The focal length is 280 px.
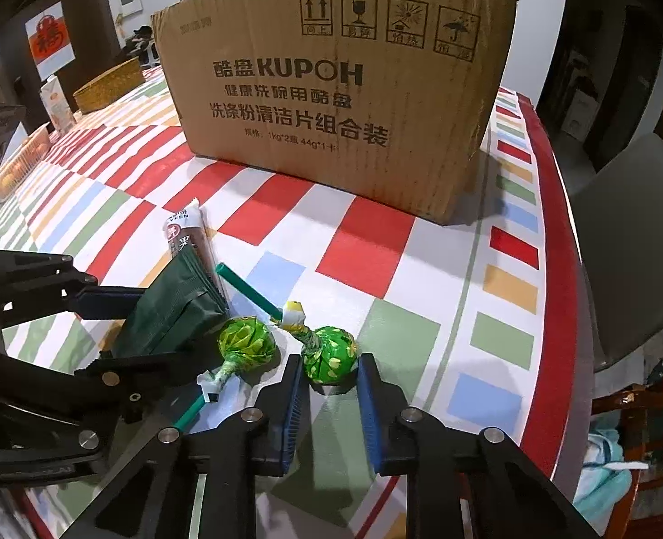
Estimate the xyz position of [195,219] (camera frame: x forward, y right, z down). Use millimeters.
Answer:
(167, -89, -34)

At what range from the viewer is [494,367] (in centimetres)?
12.2

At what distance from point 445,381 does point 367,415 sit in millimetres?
52

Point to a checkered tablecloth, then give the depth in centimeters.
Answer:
[371, 227], 17.4 centimeters

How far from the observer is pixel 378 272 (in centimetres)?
15.5

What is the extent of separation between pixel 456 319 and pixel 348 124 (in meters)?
0.122

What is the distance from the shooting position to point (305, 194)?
192mm

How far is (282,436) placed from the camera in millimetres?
70

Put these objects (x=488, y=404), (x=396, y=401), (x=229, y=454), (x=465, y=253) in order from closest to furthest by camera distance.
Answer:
(x=229, y=454), (x=396, y=401), (x=488, y=404), (x=465, y=253)

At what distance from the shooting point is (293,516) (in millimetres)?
86

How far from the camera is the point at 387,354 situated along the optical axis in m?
0.129

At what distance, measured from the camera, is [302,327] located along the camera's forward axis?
9.8cm

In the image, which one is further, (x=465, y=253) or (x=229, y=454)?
(x=465, y=253)

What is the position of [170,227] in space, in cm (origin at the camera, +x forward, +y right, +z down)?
(15.8, -10.3, -2.9)

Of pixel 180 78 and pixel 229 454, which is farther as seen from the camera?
pixel 180 78

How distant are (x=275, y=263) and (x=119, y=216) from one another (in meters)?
0.166

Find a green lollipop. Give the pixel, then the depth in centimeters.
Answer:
(329, 354), 10.9 centimeters

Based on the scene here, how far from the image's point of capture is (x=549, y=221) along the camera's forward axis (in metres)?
0.181

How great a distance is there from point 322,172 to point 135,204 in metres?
0.168
